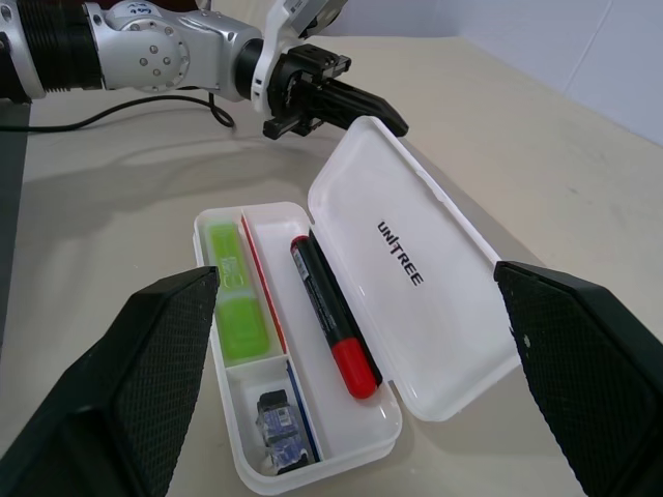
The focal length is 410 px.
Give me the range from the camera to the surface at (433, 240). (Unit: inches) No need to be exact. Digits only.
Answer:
9
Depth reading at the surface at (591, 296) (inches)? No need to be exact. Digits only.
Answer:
3
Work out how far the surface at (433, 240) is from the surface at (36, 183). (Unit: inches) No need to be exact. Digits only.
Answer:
13
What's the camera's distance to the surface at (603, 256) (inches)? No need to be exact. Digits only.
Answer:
14
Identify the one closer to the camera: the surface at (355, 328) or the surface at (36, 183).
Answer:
surface at (355, 328)
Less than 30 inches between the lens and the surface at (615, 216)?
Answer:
Yes.
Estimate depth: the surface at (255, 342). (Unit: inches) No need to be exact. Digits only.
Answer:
9
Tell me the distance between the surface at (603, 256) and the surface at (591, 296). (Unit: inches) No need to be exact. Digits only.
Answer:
14
